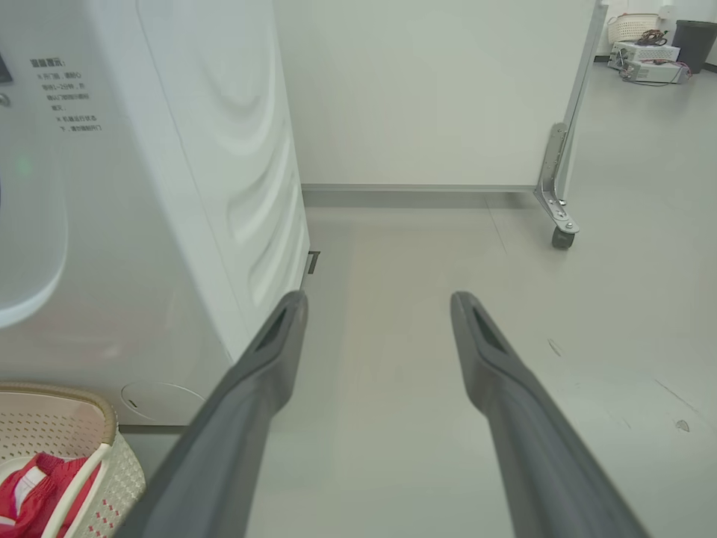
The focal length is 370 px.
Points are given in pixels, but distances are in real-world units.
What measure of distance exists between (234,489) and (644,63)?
3.624m

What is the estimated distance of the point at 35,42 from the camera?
222mm

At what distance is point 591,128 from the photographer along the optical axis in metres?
1.573

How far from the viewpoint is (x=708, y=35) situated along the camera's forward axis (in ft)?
8.880

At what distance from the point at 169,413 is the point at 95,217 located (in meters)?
0.295

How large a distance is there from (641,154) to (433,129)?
97.7cm

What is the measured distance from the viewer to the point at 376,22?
0.746 metres

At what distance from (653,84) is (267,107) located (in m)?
2.984

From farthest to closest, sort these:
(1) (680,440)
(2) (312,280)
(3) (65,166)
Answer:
(2) (312,280)
(1) (680,440)
(3) (65,166)

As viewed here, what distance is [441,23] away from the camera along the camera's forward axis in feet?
2.427

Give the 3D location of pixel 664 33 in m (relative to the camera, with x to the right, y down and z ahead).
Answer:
(2.401, -1.860, 2.843)

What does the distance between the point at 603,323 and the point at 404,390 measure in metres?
0.401

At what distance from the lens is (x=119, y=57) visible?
0.786ft

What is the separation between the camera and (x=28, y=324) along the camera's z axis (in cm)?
36.4

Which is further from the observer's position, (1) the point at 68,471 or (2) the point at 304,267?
(2) the point at 304,267

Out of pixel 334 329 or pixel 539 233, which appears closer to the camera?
pixel 334 329

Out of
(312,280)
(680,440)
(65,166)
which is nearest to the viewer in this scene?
(65,166)

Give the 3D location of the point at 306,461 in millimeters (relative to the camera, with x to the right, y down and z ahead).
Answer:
(-72, 261, 478)

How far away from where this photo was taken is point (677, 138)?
1439 mm

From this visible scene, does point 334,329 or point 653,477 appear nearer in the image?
point 653,477

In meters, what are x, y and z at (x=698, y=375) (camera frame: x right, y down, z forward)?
(0.547, 0.170, 0.550)

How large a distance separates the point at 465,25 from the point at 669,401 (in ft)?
2.484

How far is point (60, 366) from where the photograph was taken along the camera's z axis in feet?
1.340
